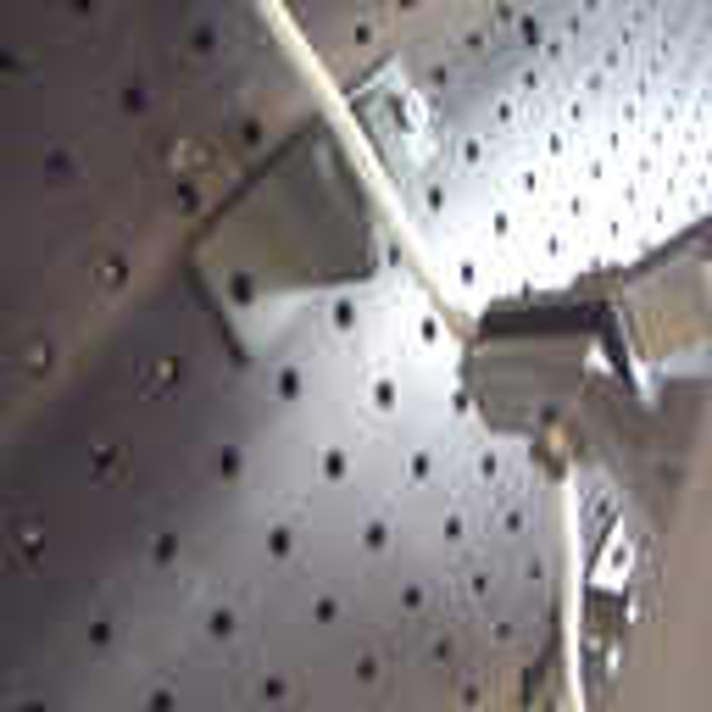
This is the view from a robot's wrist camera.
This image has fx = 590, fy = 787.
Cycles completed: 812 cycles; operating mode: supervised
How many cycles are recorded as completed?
812 cycles
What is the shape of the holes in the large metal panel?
The holes are round.
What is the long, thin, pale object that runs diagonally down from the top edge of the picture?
A cable or cord
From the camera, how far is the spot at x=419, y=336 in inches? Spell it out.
Eight inches.
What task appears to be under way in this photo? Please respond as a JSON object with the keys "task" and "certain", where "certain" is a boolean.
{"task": "possibly handling or routing a cable at a perforated metal panel", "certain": false}
